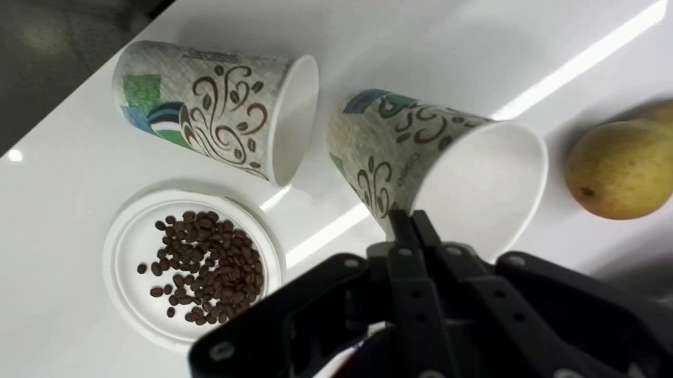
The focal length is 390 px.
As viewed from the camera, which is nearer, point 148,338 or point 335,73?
point 335,73

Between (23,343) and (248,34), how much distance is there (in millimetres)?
355

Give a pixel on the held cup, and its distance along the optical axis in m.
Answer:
[388,141], 0.196 m

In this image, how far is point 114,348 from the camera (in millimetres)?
360

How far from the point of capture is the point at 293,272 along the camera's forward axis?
32.9 centimetres

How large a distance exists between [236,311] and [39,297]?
0.603 feet

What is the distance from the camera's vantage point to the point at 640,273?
31.2 centimetres

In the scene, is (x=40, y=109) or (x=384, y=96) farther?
(x=40, y=109)

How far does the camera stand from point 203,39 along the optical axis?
28.7 cm

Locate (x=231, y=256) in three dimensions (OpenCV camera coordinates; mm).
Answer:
(-90, 55, 323)

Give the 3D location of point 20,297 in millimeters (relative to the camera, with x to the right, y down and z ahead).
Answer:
(-290, 97, 352)

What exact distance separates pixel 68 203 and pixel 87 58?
108.2 cm

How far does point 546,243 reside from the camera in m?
0.31

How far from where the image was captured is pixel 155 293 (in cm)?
33.5

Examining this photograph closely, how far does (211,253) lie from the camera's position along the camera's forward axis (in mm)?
326

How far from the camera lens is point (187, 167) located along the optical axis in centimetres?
31.1

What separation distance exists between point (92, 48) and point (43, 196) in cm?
106.2

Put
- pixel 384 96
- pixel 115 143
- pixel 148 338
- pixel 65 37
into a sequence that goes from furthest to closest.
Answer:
pixel 65 37 > pixel 148 338 > pixel 115 143 > pixel 384 96
